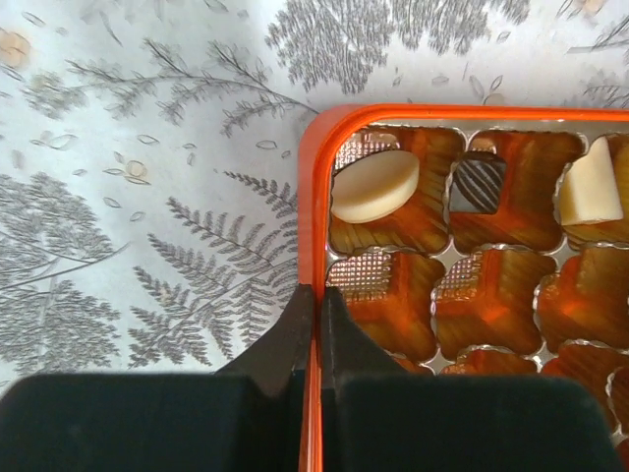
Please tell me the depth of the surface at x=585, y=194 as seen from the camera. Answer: about 16.4 cm
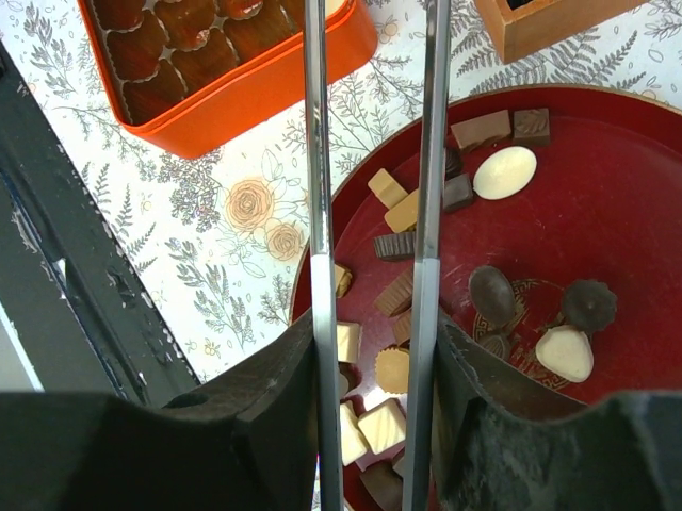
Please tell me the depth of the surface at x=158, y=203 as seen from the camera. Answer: about 37.8 cm
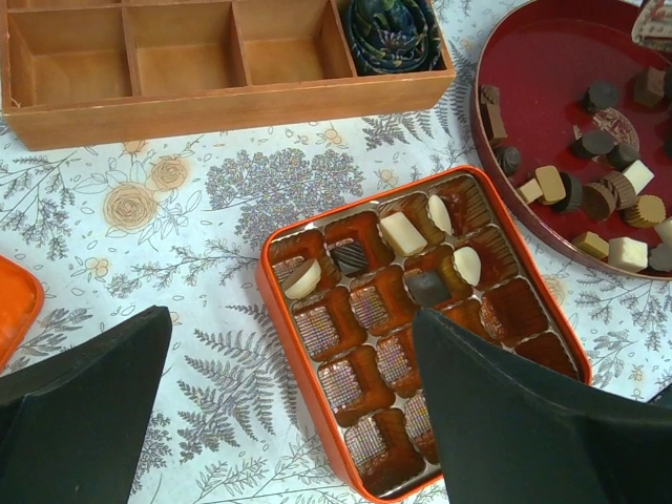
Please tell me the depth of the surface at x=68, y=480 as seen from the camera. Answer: about 7.9 cm
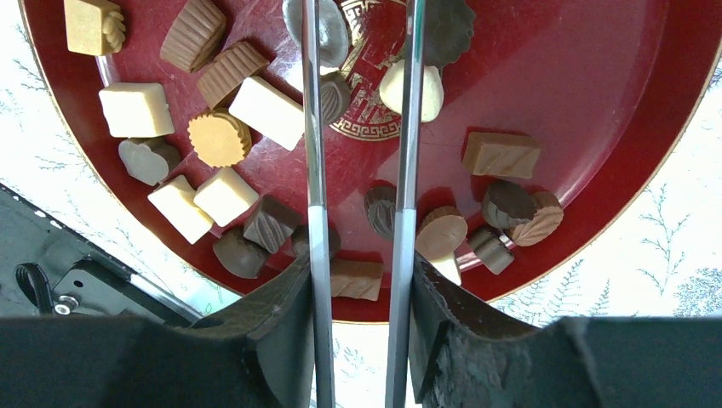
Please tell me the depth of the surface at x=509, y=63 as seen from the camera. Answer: about 18.4 cm
